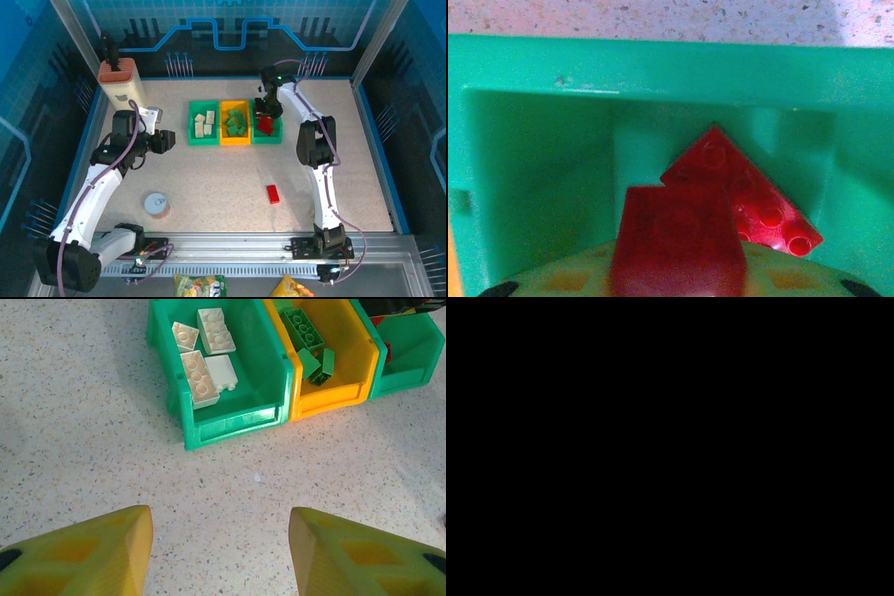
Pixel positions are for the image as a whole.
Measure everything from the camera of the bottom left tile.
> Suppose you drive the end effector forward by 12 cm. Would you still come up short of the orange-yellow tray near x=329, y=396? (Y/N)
Y
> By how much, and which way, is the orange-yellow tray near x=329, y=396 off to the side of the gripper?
For the fingers to line up with the orange-yellow tray near x=329, y=396, the hand should shift 12.6 cm right.
